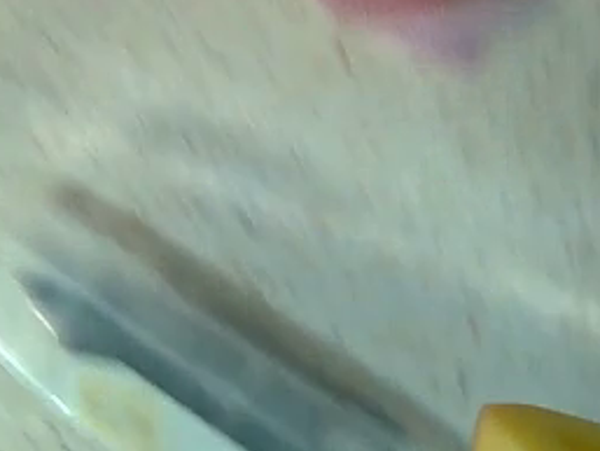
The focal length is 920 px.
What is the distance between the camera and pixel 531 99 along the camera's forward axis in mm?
177

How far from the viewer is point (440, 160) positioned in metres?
0.19

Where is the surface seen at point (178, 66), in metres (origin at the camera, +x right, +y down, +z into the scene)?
(-0.026, -0.034, 0.195)

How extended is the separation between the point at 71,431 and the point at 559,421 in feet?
0.59

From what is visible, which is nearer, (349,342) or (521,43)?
(521,43)

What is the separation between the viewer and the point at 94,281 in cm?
22.3

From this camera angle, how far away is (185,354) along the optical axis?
0.21 metres

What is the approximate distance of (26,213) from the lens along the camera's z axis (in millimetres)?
222

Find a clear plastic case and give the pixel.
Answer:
(215, 398)

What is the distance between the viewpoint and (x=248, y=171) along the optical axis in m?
0.20

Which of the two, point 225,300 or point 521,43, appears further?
point 225,300

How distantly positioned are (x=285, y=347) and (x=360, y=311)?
0.068ft

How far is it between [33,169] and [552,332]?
0.12 m

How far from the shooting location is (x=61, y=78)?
0.673 feet

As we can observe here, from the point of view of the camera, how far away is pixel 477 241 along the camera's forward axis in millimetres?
191

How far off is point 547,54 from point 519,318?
0.06m

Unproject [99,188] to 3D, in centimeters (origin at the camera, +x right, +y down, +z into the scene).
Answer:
(-4.8, -0.9, 21.3)
